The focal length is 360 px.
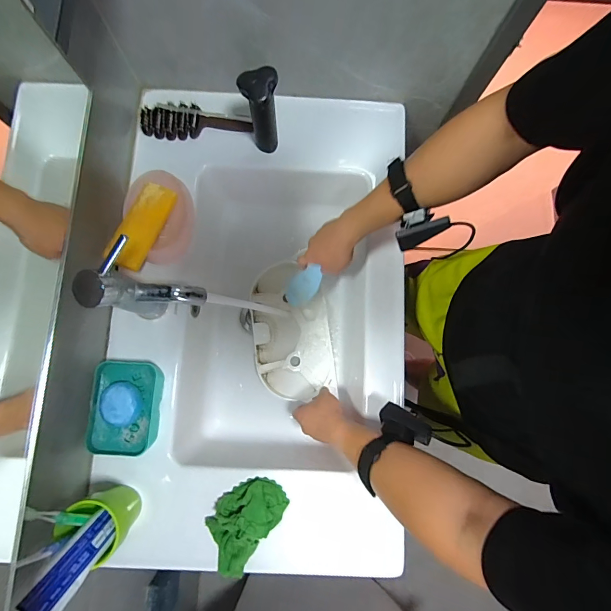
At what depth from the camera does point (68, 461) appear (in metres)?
0.520

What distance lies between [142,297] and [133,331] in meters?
0.138

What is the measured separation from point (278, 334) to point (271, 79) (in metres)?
0.428

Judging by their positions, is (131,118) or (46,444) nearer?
(46,444)

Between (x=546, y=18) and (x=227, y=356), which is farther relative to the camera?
(x=227, y=356)

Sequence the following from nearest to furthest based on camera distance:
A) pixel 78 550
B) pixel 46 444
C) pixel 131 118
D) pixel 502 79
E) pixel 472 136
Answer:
pixel 472 136 → pixel 78 550 → pixel 46 444 → pixel 502 79 → pixel 131 118

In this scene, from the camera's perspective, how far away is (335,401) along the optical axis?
601mm

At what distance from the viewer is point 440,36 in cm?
53.1

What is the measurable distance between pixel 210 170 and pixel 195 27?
0.199 meters

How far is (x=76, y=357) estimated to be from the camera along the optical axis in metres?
0.548

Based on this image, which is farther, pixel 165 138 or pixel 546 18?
pixel 165 138

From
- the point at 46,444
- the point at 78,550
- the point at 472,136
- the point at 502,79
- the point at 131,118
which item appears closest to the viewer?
the point at 472,136

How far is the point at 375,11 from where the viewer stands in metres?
0.499

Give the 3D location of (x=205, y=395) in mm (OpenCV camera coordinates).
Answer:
(-191, 173, 688)

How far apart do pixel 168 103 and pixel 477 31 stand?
1.627 feet

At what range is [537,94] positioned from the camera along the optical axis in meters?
0.340

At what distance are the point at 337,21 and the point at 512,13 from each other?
236 millimetres

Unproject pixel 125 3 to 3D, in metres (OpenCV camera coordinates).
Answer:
(-0.244, -0.411, 0.488)

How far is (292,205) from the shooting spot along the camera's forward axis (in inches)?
28.29

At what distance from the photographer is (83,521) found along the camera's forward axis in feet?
1.550

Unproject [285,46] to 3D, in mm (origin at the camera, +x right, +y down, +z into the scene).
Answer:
(-32, -403, 559)

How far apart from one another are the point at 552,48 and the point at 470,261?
0.318m

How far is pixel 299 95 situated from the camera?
0.648 meters
